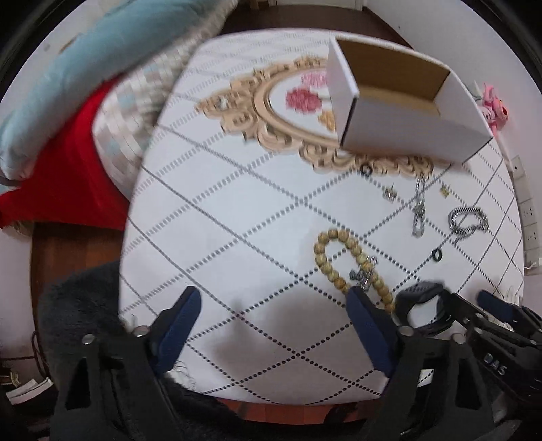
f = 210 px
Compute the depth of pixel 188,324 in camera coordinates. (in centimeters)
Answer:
8.8 cm from the camera.
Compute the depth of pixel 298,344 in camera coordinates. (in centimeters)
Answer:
15.4 cm from the camera.
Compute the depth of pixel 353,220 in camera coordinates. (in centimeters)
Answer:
17.2 cm from the camera.
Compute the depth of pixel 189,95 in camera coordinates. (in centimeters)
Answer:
22.7 cm from the camera.
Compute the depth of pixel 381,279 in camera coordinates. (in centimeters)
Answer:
15.7 cm from the camera.
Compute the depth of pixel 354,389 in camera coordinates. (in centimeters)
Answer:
13.8 cm from the camera.
